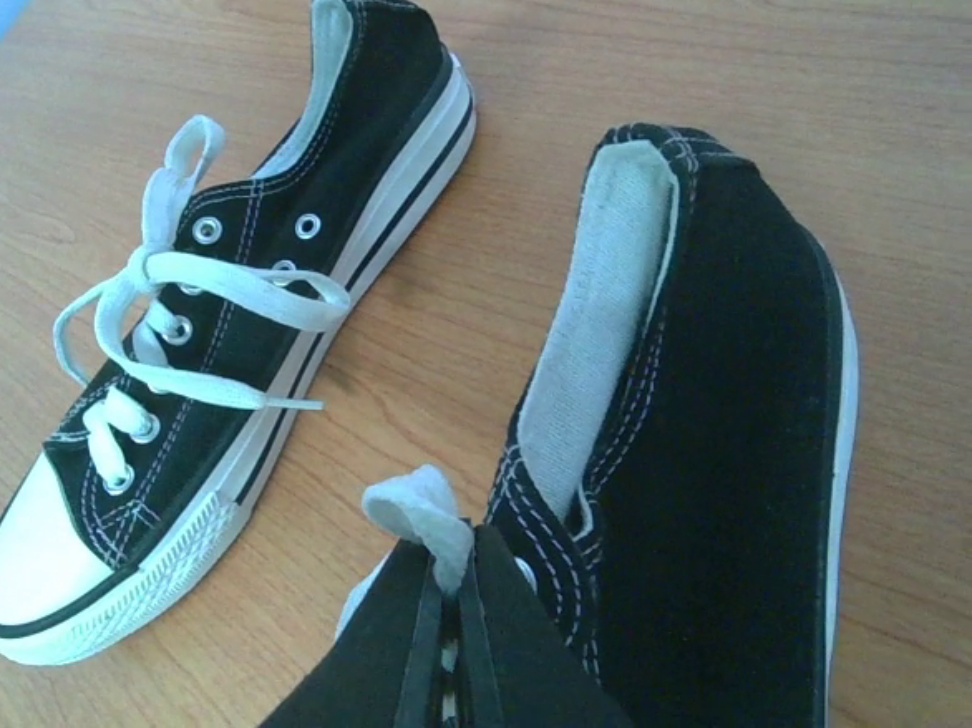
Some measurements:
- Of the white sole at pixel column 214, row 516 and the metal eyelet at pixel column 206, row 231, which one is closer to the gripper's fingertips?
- The white sole.
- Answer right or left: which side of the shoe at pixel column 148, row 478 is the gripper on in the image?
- Right.
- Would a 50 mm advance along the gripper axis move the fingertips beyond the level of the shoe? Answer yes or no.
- No.
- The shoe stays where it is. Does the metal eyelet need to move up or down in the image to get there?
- Down.
